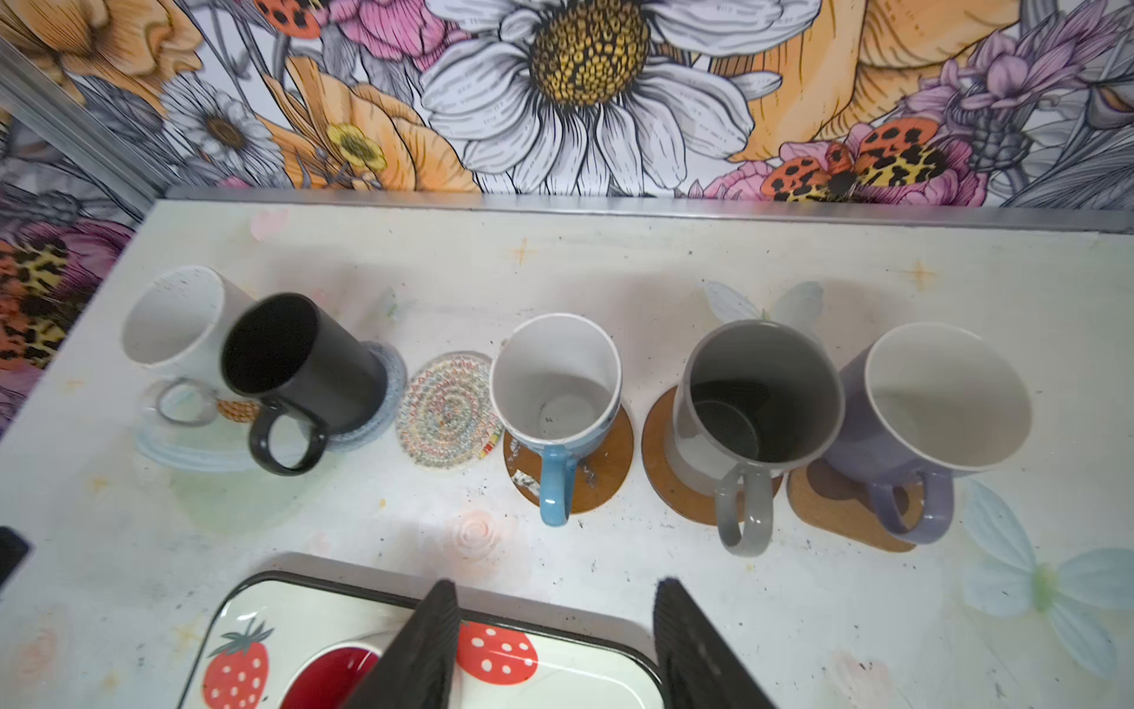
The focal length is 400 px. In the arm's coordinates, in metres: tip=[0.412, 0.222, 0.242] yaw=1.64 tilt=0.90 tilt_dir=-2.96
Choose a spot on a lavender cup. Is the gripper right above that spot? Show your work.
Lavender cup: at (939, 405)
Spot straight below the gripper: (593, 576)
Gap right in the picture: about 0.250 m
Gap up in the picture: about 0.101 m
Picture right, in the arm's axes = (cos(yaw), sin(yaw)) = (cos(1.64), sin(1.64)) = (-0.069, 0.998)
Picture up, in the arm's axes = (-sin(yaw), cos(yaw)) = (-0.998, -0.069)
Move = gap right * picture right + gap up * picture up = 0.250 * (-0.069, 0.998) + 0.101 * (-0.998, -0.069) = (-0.118, 0.243) m
New position = tip + move = (0.412, 0.222) + (-0.118, 0.243) = (0.294, 0.465) m
Distance to move = sqrt((-0.118)^2 + 0.243^2) = 0.270 m
Lined up (within 0.02 m)? 0.270 >= 0.02, so no
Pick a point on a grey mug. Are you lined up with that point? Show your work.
Grey mug: at (758, 405)
Spot straight below the gripper: (593, 576)
Gap right in the picture: about 0.129 m
Gap up in the picture: about 0.106 m
Picture right, in the arm's axes = (cos(yaw), sin(yaw)) = (cos(1.64), sin(1.64)) = (-0.069, 0.998)
Picture up, in the arm's axes = (-sin(yaw), cos(yaw)) = (-0.998, -0.069)
Move = gap right * picture right + gap up * picture up = 0.129 * (-0.069, 0.998) + 0.106 * (-0.998, -0.069) = (-0.115, 0.121) m
New position = tip + move = (0.412, 0.222) + (-0.115, 0.121) = (0.297, 0.343) m
Distance to move = sqrt((-0.115)^2 + 0.121^2) = 0.167 m
Lined up (within 0.02 m)? 0.167 >= 0.02, so no
